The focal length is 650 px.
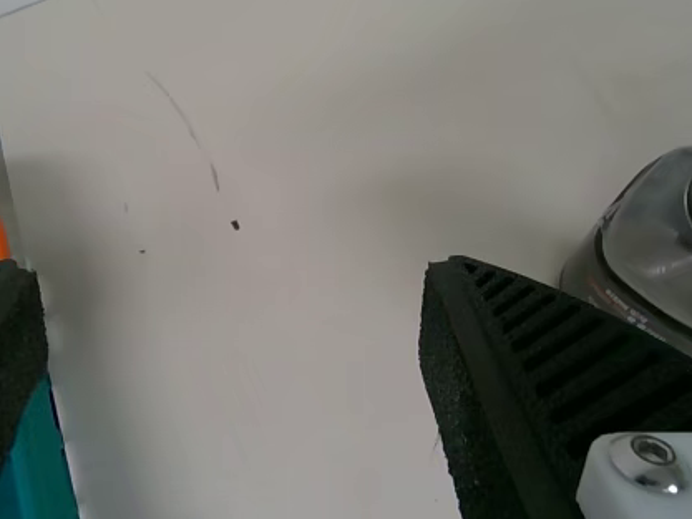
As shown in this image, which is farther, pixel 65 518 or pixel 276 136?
pixel 276 136

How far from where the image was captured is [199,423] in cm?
34.6

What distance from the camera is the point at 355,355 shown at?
35.5 cm

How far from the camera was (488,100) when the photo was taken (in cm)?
40.1

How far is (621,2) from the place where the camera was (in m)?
0.42

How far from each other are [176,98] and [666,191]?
294 mm

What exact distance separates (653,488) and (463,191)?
1.058 ft

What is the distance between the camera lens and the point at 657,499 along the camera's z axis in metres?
0.07

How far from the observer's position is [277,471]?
0.34m

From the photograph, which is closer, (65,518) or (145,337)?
(65,518)

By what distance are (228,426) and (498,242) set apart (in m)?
0.18

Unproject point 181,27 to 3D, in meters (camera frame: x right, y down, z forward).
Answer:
(-0.113, -0.160, 0.427)

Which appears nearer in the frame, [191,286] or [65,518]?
[65,518]

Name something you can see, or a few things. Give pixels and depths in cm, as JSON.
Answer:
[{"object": "bottle", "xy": [691, 254], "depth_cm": 21.9}]

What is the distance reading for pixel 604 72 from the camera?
0.40 meters

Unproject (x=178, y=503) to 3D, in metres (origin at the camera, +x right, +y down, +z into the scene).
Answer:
(-0.087, 0.126, 0.334)

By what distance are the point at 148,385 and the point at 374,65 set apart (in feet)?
0.79

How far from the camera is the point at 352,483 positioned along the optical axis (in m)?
0.34
